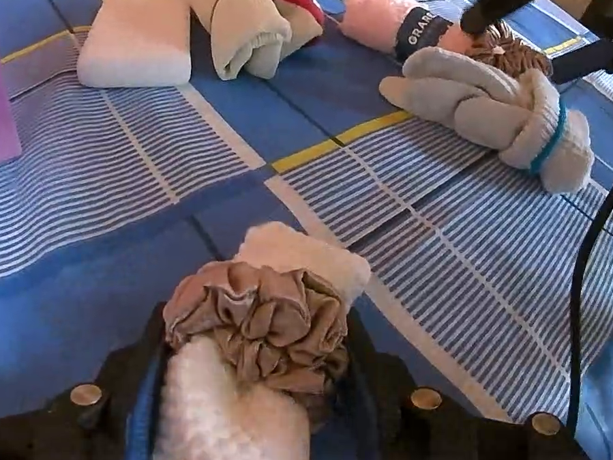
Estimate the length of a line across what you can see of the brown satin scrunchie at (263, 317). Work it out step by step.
True size ≈ 2.8 cm
Edge pixels: (236, 375), (286, 270)
Size in the image = √((286 − 236)² + (375 − 270)²) = 116 px
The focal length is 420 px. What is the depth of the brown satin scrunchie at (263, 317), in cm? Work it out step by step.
Distance = focal length × true size ÷ size in the image = 420 × 2.8 ÷ 116 = 10.1 cm
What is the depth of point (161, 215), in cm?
14.9
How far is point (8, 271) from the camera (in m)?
0.125
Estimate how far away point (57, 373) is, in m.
0.106
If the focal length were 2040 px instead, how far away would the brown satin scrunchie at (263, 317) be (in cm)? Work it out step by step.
Distance = focal length × true size ÷ size in the image = 2040 × 2.8 ÷ 116 = 49.2 cm
